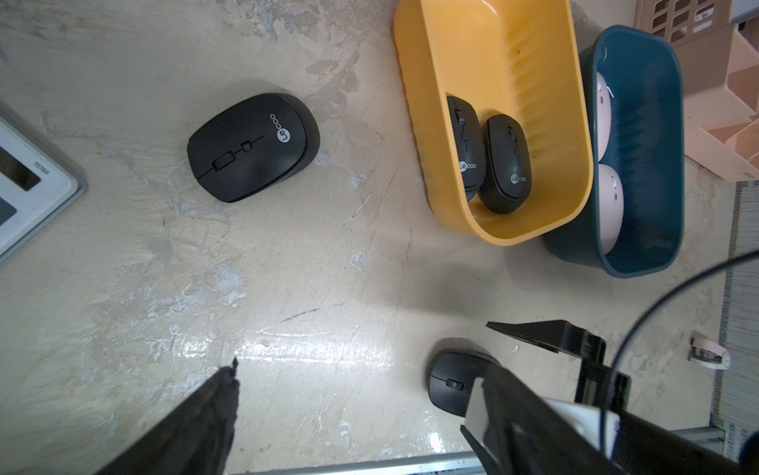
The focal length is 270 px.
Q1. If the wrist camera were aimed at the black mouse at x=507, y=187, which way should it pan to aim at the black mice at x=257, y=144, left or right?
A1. Left

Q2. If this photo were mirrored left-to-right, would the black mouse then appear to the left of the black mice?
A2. Yes

